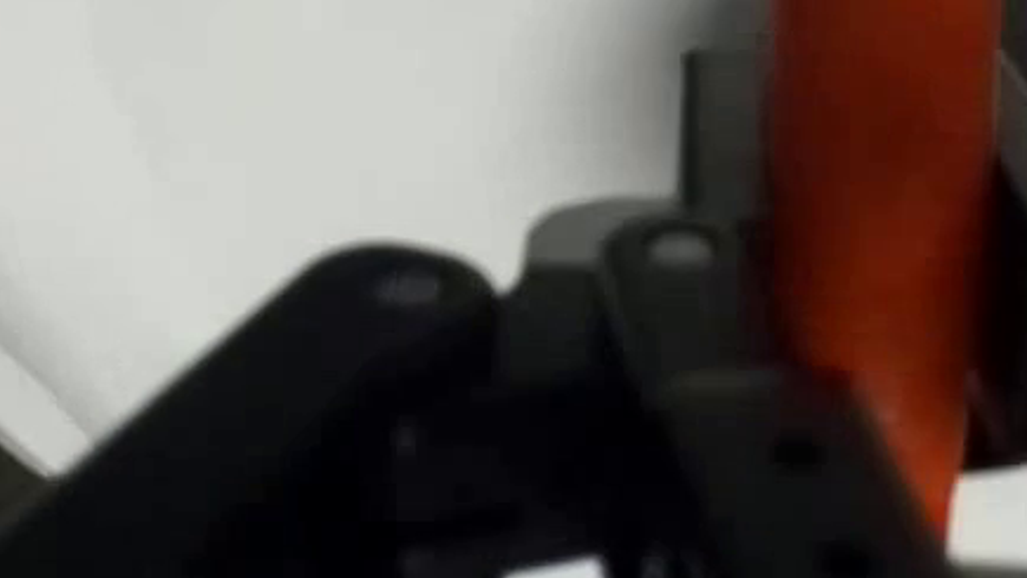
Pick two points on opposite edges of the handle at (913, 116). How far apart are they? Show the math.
True size ≈ 1.8 cm
Edges: (762, 107), (995, 122)
Size in pixels = √((995 − 762)² + (122 − 107)²) = 233 px
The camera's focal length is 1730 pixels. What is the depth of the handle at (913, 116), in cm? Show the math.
Depth = focal length × true size ÷ size in pixels = 1730 × 1.8 ÷ 233 = 13.4 cm
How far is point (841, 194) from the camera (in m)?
0.137
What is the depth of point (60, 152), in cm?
43.4
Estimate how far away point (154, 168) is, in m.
0.437
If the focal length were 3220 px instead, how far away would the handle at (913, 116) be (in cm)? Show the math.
Depth = focal length × true size ÷ size in pixels = 3220 × 1.8 ÷ 233 = 24.9 cm
